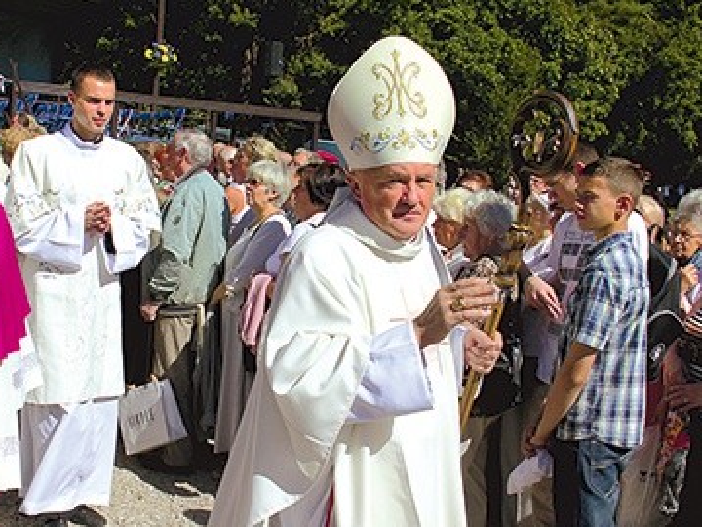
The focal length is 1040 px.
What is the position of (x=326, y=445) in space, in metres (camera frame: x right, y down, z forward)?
(-0.07, 0.48, 2.75)

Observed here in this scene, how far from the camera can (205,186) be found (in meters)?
6.39

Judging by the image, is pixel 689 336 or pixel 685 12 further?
pixel 685 12

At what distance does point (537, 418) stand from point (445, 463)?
4.25ft

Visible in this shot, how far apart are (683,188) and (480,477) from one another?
32613mm

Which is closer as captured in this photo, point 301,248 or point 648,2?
point 301,248

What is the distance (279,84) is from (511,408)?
20.4m

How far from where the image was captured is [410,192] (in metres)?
2.94

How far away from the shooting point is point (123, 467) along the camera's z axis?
6.28 meters

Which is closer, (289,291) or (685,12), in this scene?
(289,291)

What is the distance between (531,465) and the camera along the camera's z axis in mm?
4107

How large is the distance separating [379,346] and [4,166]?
4540mm

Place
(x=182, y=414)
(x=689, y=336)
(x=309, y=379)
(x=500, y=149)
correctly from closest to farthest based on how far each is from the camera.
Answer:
(x=309, y=379)
(x=689, y=336)
(x=182, y=414)
(x=500, y=149)

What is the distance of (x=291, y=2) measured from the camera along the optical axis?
2467 cm

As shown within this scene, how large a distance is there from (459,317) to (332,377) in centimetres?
37

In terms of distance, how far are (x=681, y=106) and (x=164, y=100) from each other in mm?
21307

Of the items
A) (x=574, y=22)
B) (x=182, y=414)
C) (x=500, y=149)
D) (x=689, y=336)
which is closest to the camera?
(x=689, y=336)

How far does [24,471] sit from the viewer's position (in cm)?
513

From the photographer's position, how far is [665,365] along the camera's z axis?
4.94m

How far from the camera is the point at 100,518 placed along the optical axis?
534cm

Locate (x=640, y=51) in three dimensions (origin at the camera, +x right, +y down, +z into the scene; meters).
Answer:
(9.18, -6.74, 33.72)

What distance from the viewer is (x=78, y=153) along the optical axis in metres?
5.21

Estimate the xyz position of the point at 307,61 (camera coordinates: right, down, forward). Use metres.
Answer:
(-1.07, -4.91, 25.15)
